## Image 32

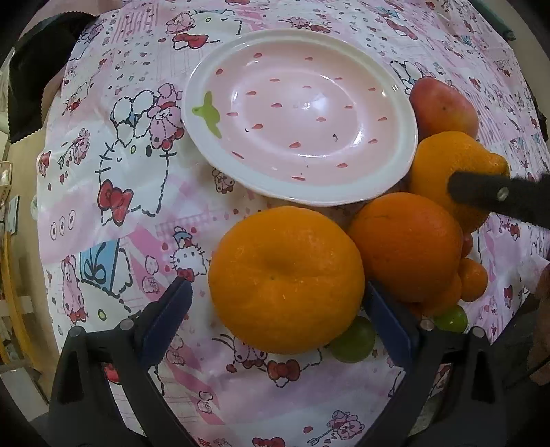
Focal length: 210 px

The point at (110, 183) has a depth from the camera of 5 inches.
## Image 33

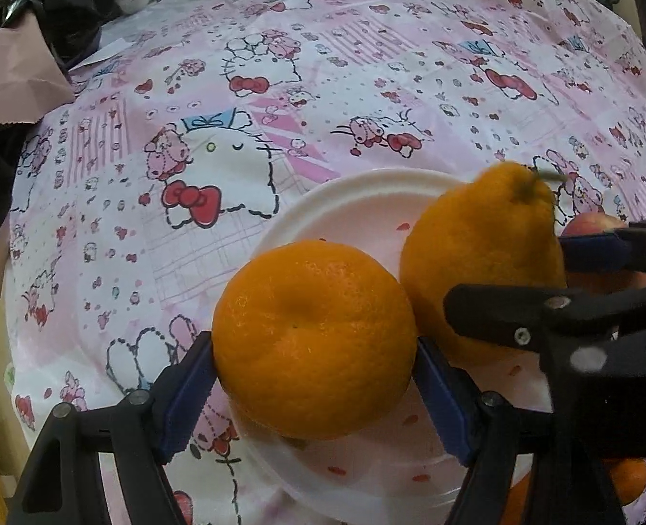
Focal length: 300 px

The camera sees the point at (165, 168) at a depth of 8 inches.
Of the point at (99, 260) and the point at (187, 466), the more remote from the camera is the point at (99, 260).
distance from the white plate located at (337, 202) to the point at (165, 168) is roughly 6 inches
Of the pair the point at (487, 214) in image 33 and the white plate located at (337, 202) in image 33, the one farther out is the white plate located at (337, 202) in image 33.
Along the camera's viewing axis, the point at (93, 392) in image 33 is 5 inches out.
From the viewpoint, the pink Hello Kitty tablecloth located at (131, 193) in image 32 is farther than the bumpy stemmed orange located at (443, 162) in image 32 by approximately 1 inch.
